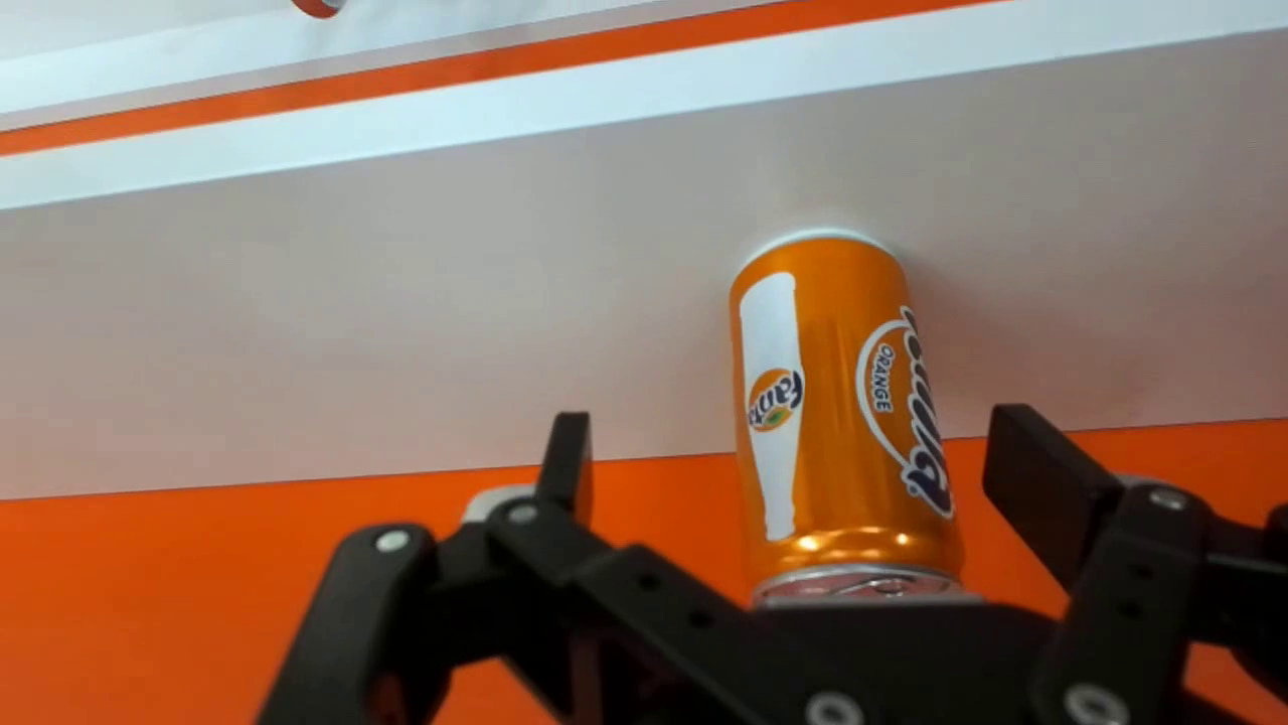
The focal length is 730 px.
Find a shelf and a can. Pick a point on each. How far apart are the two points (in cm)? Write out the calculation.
Shelf: at (352, 303), depth ≈ 26.1 cm
Can: at (831, 403), depth ≈ 18.5 cm
Gap across the image ≈ 15.5 cm
Depth gap = 26.1 - 18.5 = 7.6 cm
Distance = √(gap across the image² + depth gap²) = √(15.5² + 7.6²) = 17.3 cm
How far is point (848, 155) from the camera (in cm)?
20.0
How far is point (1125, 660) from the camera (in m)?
0.074
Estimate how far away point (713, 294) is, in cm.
25.1
